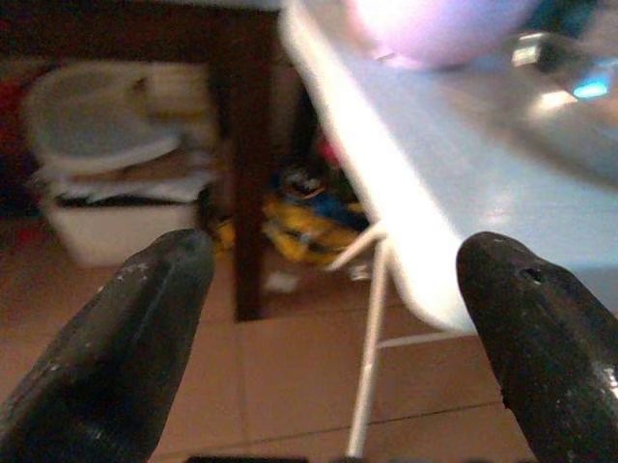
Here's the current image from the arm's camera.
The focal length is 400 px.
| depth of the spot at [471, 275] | 9.5 cm |
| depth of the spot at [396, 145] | 21.9 cm |
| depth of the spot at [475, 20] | 24.7 cm |
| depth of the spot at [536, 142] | 24.0 cm |
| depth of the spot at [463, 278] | 10.0 cm |
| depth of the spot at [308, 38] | 37.5 cm |
